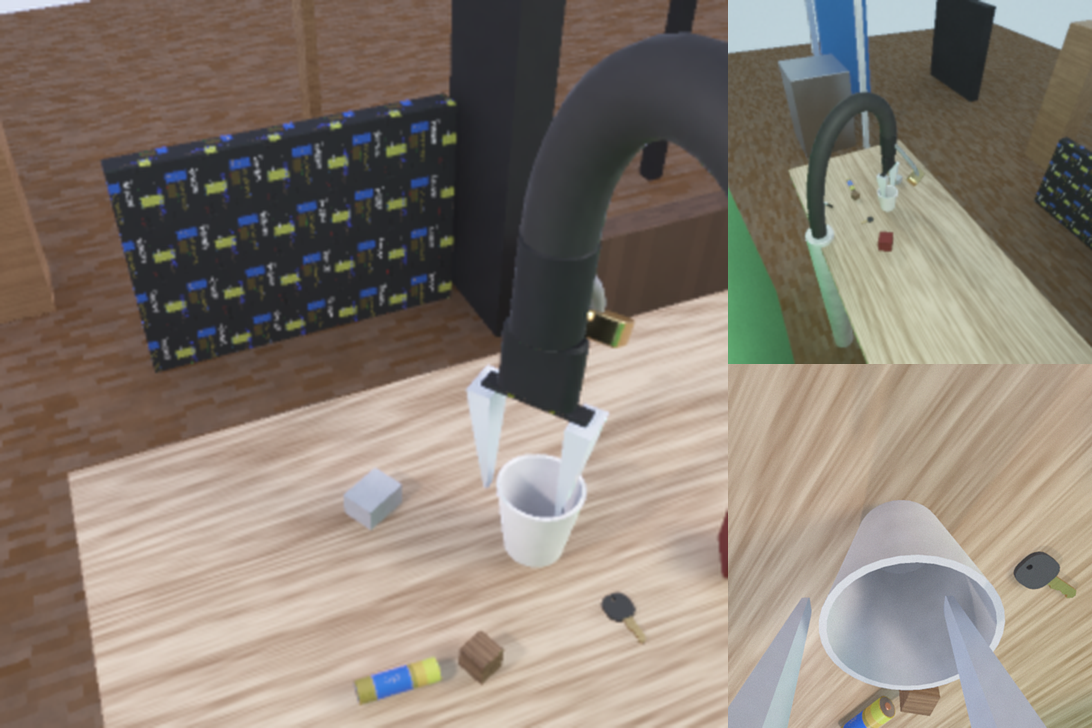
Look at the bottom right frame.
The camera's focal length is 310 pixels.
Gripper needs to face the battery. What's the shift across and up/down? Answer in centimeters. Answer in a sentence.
Shift 0.2 cm to the left and 15.3 cm down.
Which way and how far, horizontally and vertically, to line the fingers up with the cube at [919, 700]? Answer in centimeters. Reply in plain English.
Needs 3.2 cm to the right and 11.9 cm down to point at the cube at [919, 700].
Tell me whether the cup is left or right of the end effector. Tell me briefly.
Easy: right.
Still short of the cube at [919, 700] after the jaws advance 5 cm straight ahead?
no
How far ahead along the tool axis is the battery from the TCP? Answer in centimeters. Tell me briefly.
Looks like 4.1 cm.
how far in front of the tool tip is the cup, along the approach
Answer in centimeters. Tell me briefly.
2.7 cm in the pointing direction.
